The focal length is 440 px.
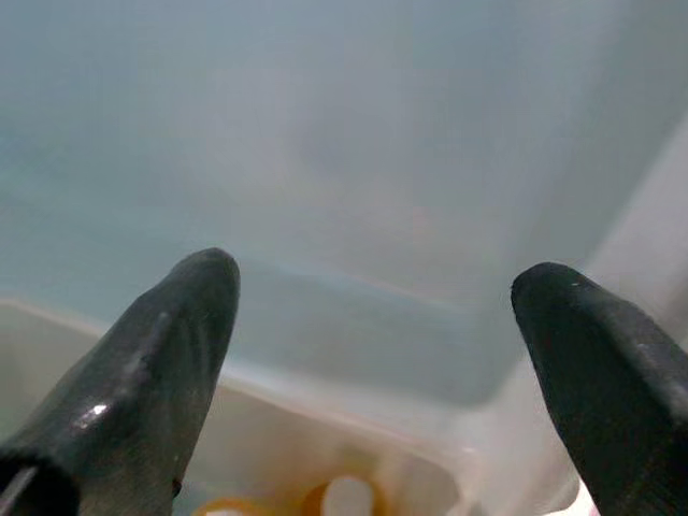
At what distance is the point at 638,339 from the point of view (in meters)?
0.065

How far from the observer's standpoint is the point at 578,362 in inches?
2.90

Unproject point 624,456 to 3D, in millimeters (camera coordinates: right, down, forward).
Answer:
(42, 31, 64)

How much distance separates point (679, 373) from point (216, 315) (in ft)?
0.248

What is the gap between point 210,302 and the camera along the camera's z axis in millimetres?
80

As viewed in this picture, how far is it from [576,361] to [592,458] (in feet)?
0.052

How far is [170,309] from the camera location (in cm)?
6.8

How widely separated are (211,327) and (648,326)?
75mm

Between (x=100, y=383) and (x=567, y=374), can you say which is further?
(x=567, y=374)

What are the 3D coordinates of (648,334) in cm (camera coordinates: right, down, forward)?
(4.7, 1.3, 6.6)

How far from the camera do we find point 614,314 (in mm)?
70

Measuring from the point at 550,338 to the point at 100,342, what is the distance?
80 mm

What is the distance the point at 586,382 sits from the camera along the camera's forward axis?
0.072 m

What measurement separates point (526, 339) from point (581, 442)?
1.03 inches

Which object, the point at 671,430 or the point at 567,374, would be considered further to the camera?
the point at 567,374

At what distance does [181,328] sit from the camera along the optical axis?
6.7 cm

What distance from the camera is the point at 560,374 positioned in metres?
0.080

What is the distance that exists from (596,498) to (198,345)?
0.240 ft

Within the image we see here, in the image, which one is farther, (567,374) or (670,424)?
(567,374)

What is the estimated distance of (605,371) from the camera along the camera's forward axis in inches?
2.62

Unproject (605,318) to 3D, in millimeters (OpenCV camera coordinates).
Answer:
(43, 11, 69)
